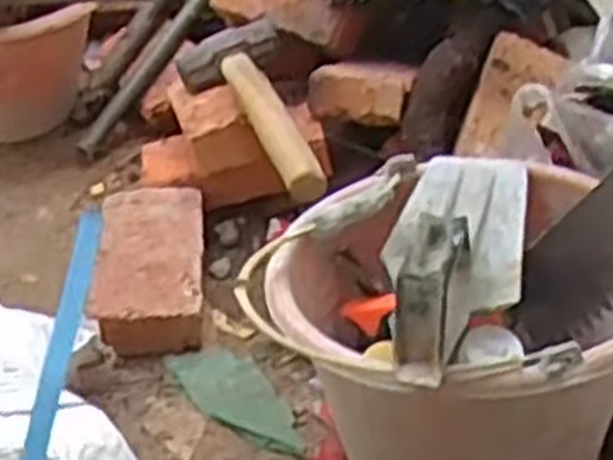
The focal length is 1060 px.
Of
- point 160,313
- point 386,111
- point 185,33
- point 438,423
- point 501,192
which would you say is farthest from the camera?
point 185,33

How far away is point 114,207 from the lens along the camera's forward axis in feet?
3.34

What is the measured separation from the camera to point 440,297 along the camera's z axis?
0.61 metres

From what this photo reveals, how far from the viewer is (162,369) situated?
0.92 metres

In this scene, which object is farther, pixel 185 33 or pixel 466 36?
pixel 185 33

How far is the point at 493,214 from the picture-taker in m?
0.77

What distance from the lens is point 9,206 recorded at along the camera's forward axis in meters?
1.10

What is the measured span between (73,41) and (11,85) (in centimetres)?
9.8

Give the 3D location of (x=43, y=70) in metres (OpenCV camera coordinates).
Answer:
(-0.288, -0.174, 1.156)

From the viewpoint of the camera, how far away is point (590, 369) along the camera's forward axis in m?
0.64

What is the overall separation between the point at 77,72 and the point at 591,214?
2.324 ft

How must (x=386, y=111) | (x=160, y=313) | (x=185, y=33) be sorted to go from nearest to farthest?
(x=160, y=313)
(x=386, y=111)
(x=185, y=33)

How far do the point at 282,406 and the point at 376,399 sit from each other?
0.668ft

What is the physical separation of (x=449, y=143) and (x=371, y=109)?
8.6cm

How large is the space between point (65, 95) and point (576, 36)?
1.884 ft

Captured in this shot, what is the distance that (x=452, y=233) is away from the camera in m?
0.66

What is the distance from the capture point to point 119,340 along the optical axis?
0.91 meters

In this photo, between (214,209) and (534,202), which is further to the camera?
(214,209)

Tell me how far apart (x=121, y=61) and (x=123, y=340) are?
44.7cm

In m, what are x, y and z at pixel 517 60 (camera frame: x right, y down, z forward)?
(0.216, -0.174, 1.096)

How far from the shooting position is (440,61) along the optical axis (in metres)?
1.08

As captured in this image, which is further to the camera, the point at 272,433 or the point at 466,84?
the point at 466,84

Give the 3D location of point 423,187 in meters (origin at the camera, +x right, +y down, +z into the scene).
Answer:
(0.089, -0.032, 0.812)
